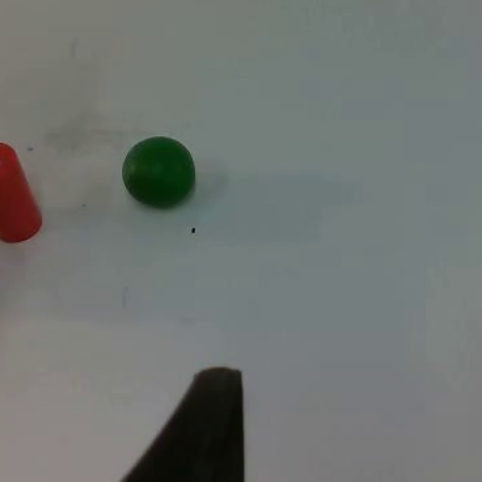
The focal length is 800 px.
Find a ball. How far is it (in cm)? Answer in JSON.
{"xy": [157, 169], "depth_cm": 47.4}
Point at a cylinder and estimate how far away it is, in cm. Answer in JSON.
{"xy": [4, 191], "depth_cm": 44.5}
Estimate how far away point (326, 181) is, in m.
0.514
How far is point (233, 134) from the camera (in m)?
0.542
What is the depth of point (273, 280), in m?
0.463
